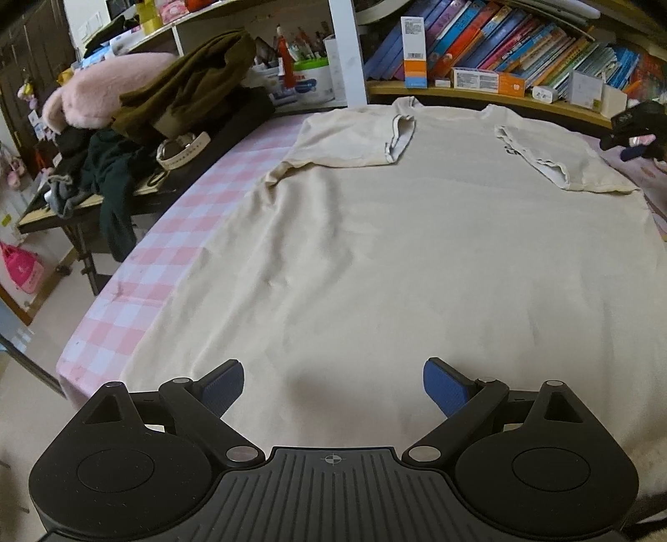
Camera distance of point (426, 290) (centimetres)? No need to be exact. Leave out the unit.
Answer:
21
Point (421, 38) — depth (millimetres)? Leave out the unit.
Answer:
402
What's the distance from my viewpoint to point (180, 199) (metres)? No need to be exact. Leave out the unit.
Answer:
0.38
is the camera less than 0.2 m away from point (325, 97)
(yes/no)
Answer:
No
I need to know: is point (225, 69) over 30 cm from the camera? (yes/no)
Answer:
Yes
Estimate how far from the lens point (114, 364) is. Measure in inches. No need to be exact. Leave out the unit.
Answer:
8
